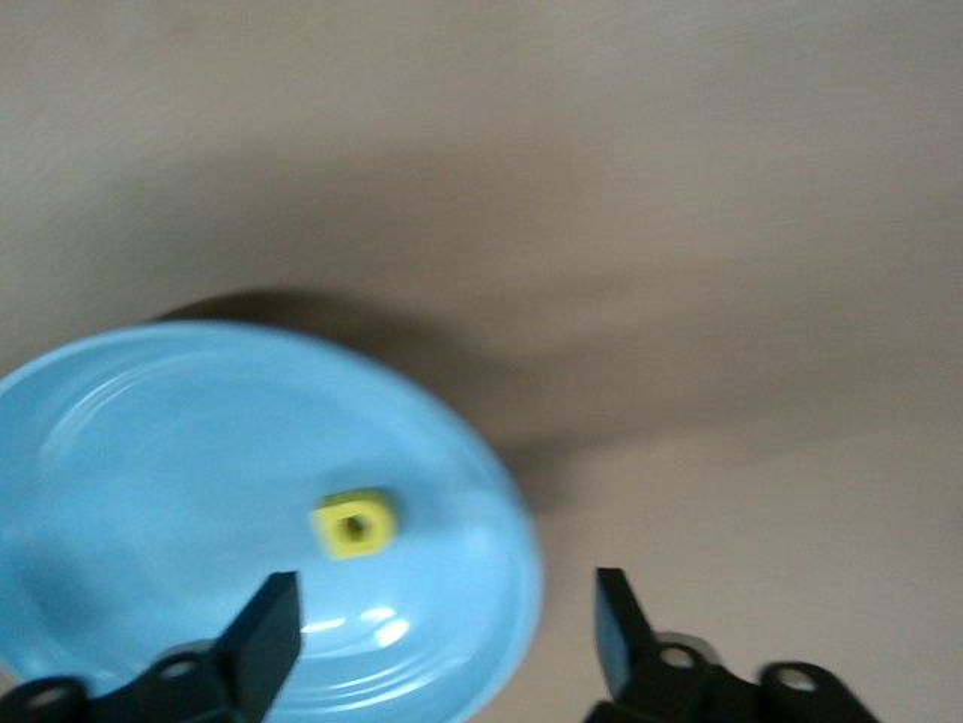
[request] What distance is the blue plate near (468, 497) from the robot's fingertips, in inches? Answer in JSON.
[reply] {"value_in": 1.6}
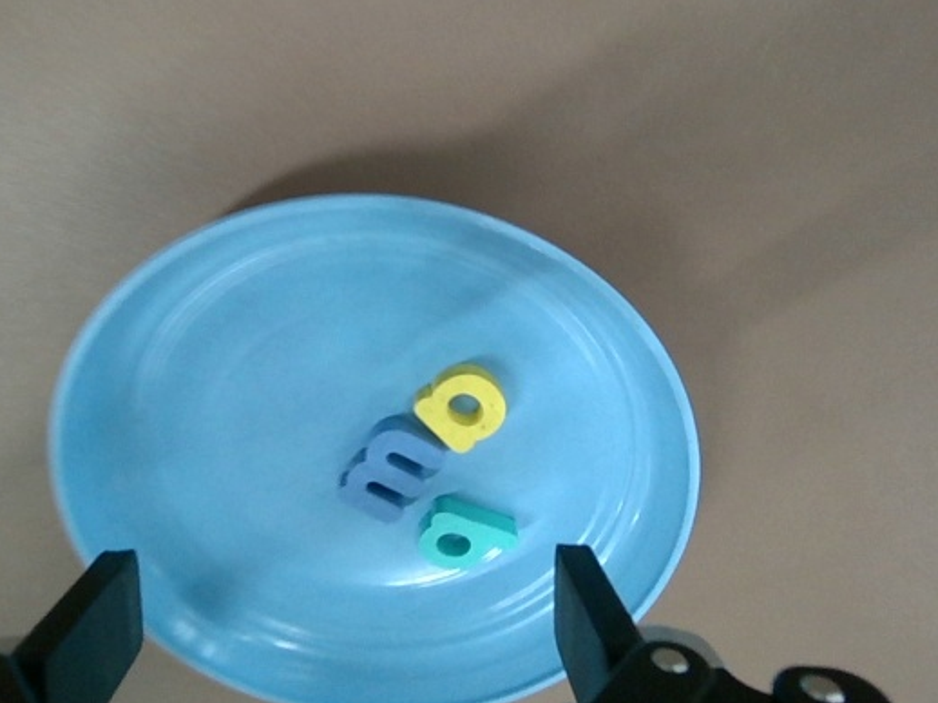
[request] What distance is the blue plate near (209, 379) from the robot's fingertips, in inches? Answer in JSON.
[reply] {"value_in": 3.3}
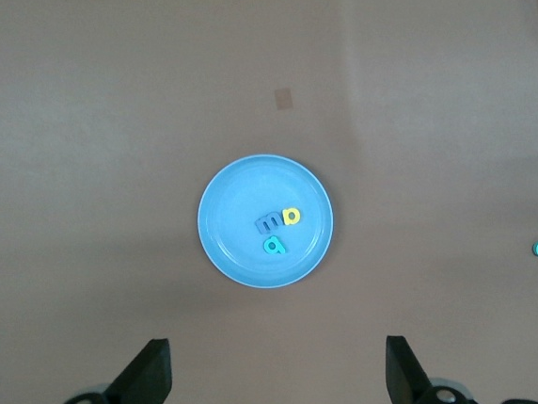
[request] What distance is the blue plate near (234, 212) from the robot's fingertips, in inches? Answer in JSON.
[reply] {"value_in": 15.8}
